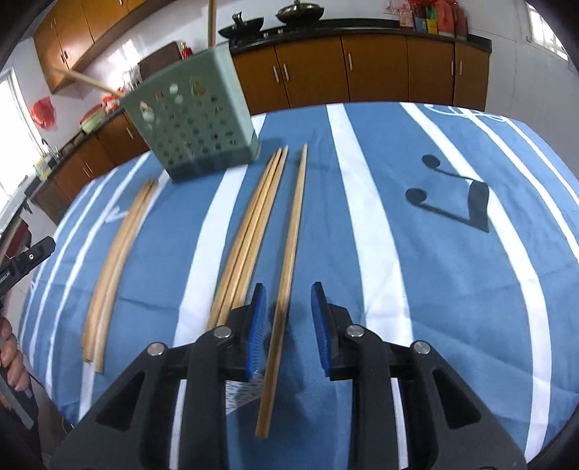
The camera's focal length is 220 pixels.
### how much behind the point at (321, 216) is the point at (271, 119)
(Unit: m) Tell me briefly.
I'd say 0.148 m.

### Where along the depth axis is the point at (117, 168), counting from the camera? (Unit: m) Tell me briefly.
0.417 m, roughly.

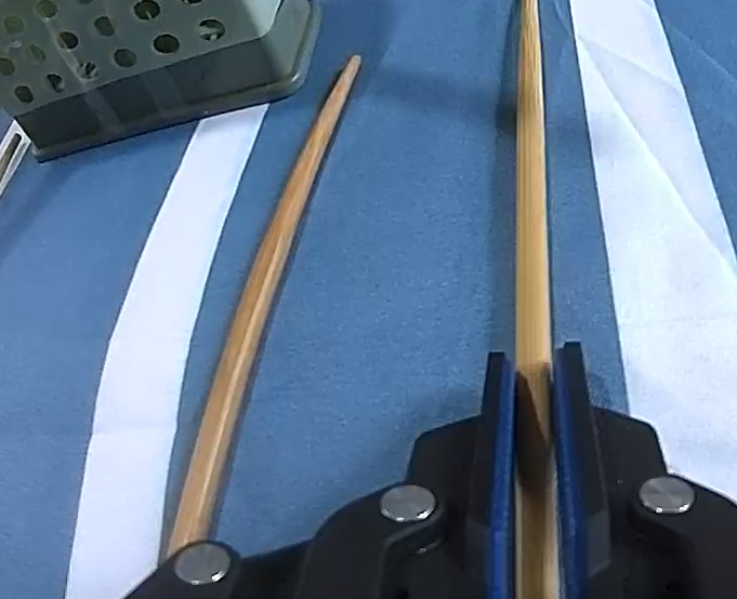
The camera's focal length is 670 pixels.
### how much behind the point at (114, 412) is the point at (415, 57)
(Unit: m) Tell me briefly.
I'd say 0.039 m.

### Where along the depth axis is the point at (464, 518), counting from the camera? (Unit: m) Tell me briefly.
0.080 m, roughly.

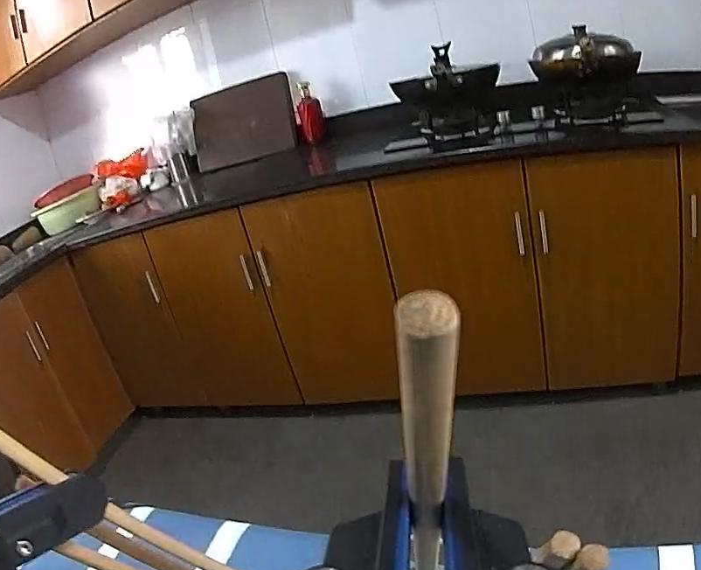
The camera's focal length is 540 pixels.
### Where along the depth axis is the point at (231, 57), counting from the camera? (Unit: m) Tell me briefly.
1.877 m, roughly.

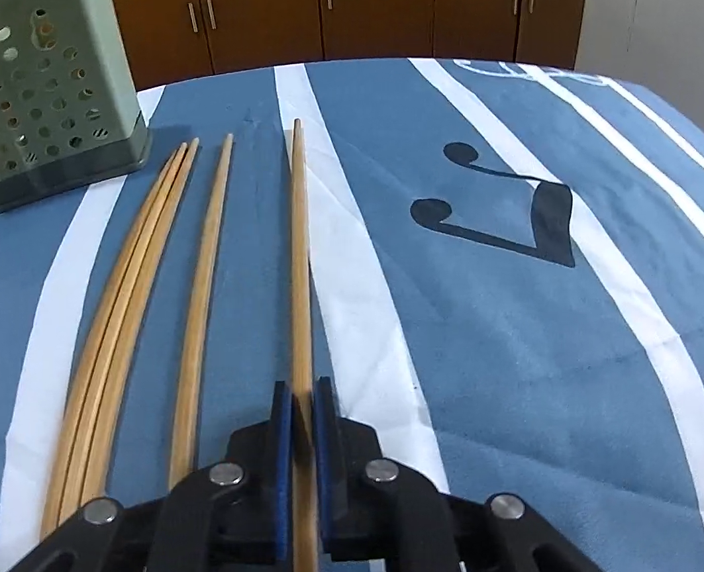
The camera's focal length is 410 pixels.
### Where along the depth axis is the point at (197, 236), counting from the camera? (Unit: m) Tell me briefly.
0.182 m, roughly.

